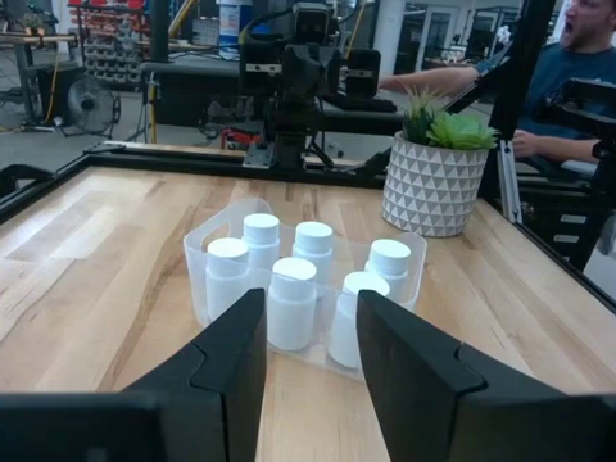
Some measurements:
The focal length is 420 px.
the bottles at [293, 304] depth from viewpoint: 0.34 m
pixel [442, 41] camera distance: 4.47 m
pixel [331, 25] observed depth: 0.55 m
camera range to pixel [436, 429]: 0.07 m
